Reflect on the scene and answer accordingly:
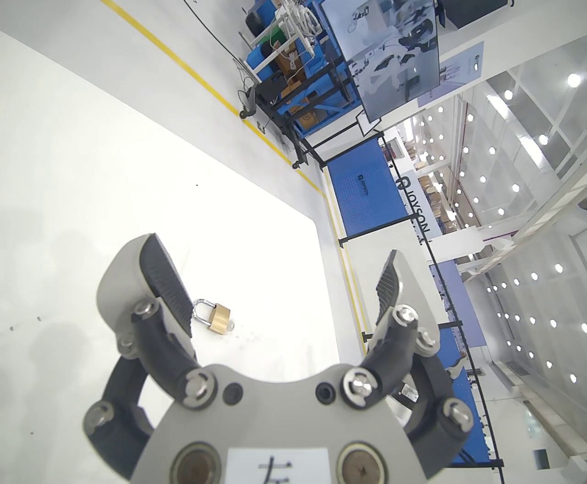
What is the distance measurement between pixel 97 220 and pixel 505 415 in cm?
659.0

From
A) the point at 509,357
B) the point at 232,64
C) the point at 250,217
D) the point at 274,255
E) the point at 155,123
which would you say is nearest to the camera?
the point at 155,123

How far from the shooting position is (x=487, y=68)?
2.462 metres

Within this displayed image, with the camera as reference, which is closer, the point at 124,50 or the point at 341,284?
the point at 124,50

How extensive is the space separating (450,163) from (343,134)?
3.504 m

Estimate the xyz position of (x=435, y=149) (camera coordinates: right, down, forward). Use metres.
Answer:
(3.585, -2.224, 5.065)

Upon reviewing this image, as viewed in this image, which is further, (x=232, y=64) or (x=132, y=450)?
(x=232, y=64)

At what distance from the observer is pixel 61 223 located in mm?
241

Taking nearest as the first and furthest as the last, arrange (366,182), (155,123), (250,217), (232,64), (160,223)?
1. (160,223)
2. (155,123)
3. (250,217)
4. (232,64)
5. (366,182)

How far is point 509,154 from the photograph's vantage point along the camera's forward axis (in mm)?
3622

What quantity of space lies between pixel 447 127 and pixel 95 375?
6334 mm

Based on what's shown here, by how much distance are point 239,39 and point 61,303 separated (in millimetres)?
3777

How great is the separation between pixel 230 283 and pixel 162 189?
0.209 meters

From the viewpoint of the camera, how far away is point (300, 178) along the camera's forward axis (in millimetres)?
2898

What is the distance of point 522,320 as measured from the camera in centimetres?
443.4

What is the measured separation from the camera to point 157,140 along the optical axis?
38.5 cm

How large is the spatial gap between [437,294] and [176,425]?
3213 mm

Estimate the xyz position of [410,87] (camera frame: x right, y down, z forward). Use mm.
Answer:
(1272, -1582, 2139)

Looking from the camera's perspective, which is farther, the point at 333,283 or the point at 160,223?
the point at 333,283

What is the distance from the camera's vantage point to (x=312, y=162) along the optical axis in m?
3.438

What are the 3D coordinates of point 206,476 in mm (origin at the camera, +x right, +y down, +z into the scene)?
(-18, 53, 46)

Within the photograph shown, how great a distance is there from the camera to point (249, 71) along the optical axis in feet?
8.374

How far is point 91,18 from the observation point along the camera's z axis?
1.063 meters
